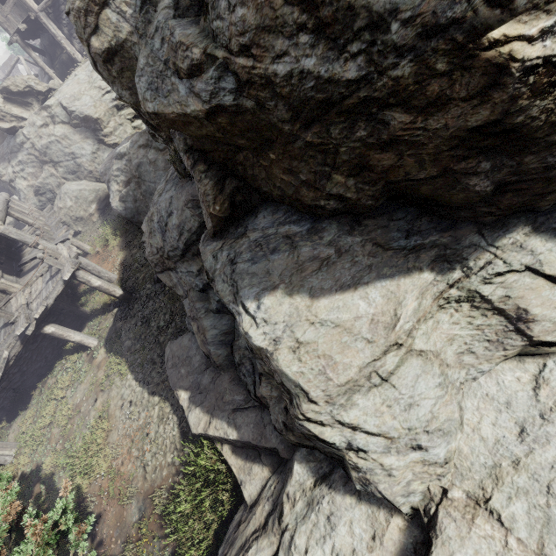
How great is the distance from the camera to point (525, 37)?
157cm

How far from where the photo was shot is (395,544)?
10.2 ft

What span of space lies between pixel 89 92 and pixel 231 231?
19628mm

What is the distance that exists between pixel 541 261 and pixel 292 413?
3285 millimetres

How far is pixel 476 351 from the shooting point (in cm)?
330

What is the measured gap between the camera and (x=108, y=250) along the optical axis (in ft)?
49.3

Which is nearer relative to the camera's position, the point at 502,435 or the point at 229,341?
the point at 502,435

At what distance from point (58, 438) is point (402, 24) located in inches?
530

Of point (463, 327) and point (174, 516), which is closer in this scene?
point (463, 327)

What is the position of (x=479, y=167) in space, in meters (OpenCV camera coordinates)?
(1.73, -0.95, 2.41)

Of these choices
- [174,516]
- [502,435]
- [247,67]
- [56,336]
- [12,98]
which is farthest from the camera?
[12,98]

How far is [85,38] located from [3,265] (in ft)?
45.8

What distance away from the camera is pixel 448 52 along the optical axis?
68.6 inches

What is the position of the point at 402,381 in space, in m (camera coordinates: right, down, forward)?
(1.41, 1.17, 3.19)

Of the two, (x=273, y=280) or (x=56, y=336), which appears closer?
(x=273, y=280)

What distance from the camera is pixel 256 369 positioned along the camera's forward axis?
519 cm

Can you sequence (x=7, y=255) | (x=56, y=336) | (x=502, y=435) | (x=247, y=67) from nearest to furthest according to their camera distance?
(x=247, y=67)
(x=502, y=435)
(x=56, y=336)
(x=7, y=255)

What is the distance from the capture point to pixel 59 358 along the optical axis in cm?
1192

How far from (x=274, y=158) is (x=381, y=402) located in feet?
10.0

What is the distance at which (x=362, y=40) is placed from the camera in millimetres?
1950

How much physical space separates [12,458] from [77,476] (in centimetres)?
502

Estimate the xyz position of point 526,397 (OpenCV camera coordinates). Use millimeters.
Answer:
(2665, 1283, 3012)

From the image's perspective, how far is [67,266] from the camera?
9.53 meters
